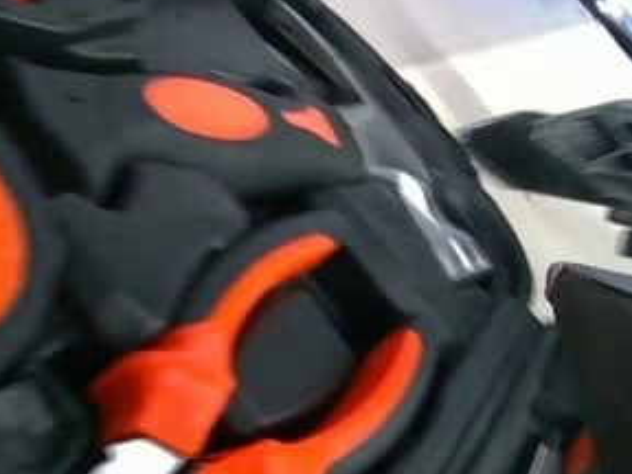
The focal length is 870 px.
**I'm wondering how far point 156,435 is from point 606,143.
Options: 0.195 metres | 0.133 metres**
0.195 metres

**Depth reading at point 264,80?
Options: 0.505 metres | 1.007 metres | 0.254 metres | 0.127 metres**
0.254 metres

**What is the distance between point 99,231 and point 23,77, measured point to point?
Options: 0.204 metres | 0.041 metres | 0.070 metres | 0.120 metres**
0.041 metres

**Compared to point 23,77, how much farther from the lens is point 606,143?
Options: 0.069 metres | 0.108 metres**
0.108 metres

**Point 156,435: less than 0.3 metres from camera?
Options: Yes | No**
Yes

